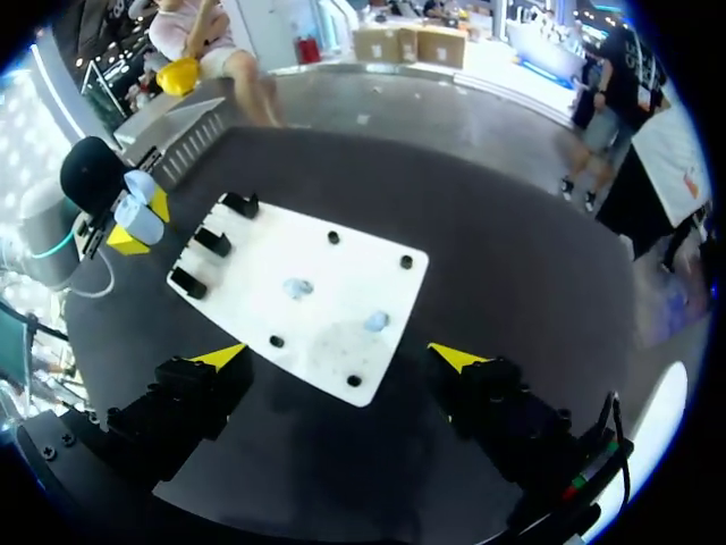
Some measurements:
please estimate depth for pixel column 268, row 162 That's 34.1 cm.
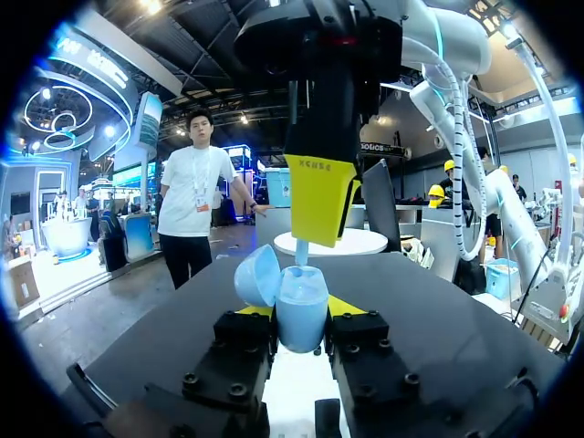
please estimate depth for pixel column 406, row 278 That's 42.6 cm.
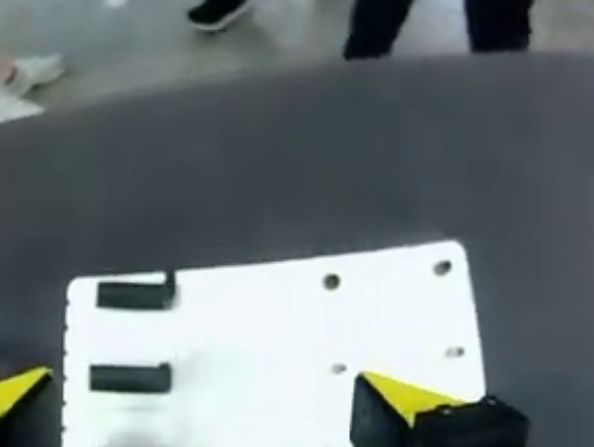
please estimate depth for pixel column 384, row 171 That's 33.9 cm.
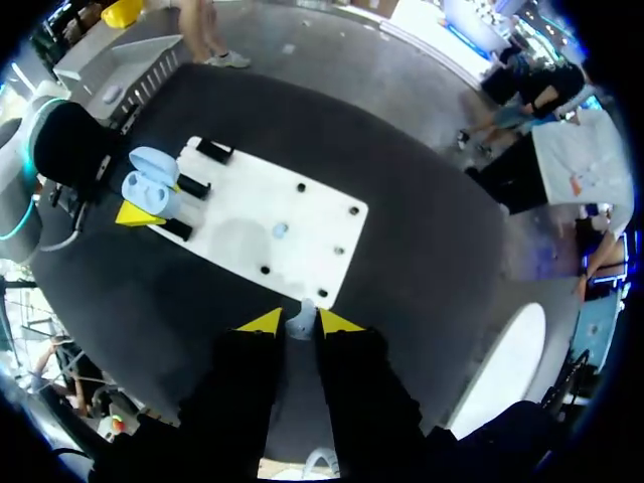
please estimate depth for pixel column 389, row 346 That's 27.7 cm.
